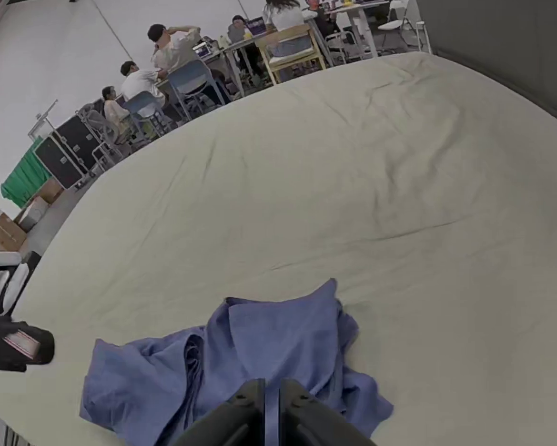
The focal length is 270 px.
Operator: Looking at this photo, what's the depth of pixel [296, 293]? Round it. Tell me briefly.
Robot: About 34 centimeters.
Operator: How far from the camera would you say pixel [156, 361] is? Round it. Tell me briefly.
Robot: I'd say 32 centimeters.
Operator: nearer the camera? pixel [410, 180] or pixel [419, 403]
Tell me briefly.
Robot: Pixel [419, 403], by the look of it.
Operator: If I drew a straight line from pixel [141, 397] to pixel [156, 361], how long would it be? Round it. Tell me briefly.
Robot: Just about 6 centimeters.
